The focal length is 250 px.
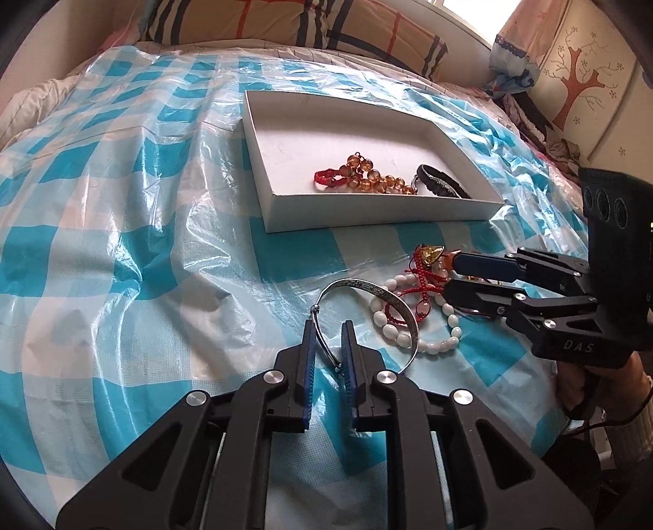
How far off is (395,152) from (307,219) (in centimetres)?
19.6

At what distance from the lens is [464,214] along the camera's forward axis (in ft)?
0.782

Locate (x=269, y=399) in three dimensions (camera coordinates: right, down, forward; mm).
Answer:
(-17, 42, 69)

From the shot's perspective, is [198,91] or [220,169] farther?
[198,91]

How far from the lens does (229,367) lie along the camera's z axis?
0.094 metres

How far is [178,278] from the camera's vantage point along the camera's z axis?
0.382ft

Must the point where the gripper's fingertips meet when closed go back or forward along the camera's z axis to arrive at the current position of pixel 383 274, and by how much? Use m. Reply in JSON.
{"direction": "forward", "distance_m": 0.040}

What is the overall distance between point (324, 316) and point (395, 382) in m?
0.069

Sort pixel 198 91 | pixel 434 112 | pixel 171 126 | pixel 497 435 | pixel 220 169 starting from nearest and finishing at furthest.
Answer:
pixel 497 435 < pixel 220 169 < pixel 171 126 < pixel 198 91 < pixel 434 112

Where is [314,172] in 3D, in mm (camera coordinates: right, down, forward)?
(-9, -85, 218)

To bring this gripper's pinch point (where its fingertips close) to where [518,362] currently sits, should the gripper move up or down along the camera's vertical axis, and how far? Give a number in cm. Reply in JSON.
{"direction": "down", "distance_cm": 3.8}

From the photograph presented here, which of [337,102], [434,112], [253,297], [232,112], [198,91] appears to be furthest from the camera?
[434,112]

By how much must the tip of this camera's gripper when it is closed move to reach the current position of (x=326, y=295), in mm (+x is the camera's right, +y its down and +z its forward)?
(1, -17, 17)

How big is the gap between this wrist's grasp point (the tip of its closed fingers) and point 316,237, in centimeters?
7.0

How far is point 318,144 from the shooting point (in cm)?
24.6

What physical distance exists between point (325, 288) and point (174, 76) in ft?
1.626

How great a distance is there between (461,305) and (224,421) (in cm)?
14.5

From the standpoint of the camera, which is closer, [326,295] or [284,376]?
[284,376]

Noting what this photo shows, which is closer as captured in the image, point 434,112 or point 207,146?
point 207,146

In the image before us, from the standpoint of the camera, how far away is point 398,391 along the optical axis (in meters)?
0.069

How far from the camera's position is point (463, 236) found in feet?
0.767

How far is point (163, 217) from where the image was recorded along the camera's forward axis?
5.80 inches

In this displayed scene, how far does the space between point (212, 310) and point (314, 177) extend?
0.150m

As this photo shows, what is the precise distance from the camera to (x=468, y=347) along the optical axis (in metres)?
0.147

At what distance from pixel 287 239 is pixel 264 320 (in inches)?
2.75

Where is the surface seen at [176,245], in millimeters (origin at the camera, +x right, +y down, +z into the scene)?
(-84, -12, 125)

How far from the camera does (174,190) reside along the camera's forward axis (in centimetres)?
16.0
